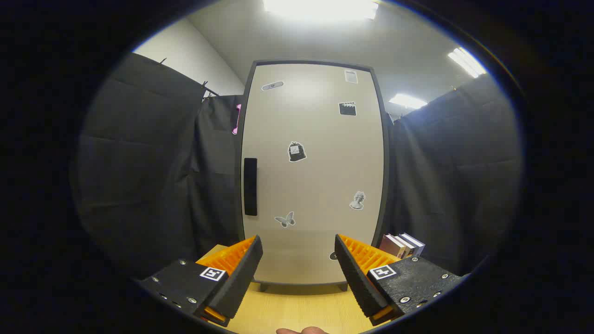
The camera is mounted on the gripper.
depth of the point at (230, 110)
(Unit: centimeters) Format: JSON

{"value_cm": 112.1}

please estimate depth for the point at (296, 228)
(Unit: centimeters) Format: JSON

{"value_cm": 32.5}

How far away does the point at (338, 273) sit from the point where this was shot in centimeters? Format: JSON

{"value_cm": 32.4}

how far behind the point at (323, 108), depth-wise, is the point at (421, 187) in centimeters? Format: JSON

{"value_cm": 47.3}

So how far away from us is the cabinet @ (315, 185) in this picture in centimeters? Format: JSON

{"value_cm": 32.5}

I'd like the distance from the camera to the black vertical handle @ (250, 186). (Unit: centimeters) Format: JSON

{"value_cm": 31.5}

